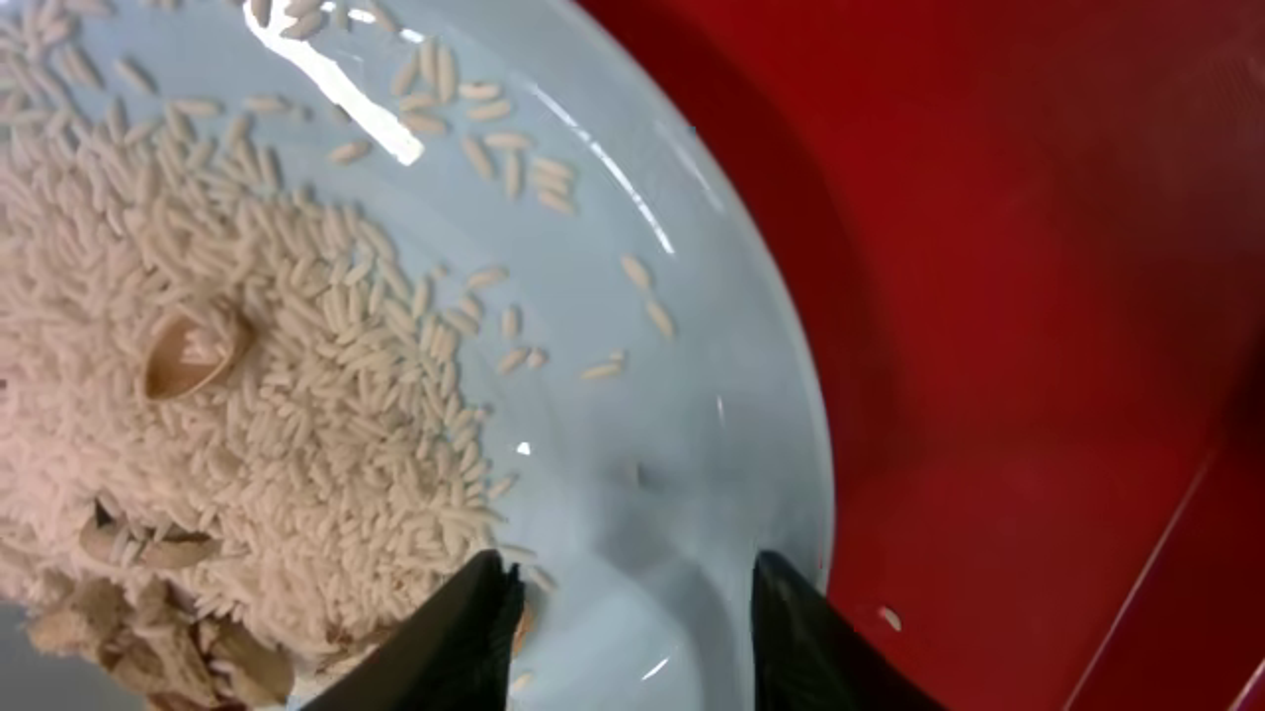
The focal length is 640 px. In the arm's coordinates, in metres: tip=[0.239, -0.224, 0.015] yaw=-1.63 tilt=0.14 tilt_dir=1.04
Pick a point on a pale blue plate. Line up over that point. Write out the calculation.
Pale blue plate: at (653, 395)
Where the gripper would land: (641, 516)
Gap right in the picture ≈ 0.002 m
Gap up in the picture ≈ 0.023 m
Picture right, in the arm's axes = (cos(yaw), sin(yaw)) = (cos(-1.63), sin(-1.63)) = (-0.059, -0.998)
Picture up, in the arm's axes = (-sin(yaw), cos(yaw)) = (0.998, -0.059)
Move = gap right × picture right + gap up × picture up = 0.002 × (-0.059, -0.998) + 0.023 × (0.998, -0.059) = (0.023, -0.003) m
Goal = tip + move = (0.239, -0.224) + (0.023, -0.003) = (0.262, -0.227) m
Distance to move = √(0.023² + (-0.003)²) = 0.023 m
Lined up before the move (within 0.02 m)? 0.023 ≥ 0.02, so no
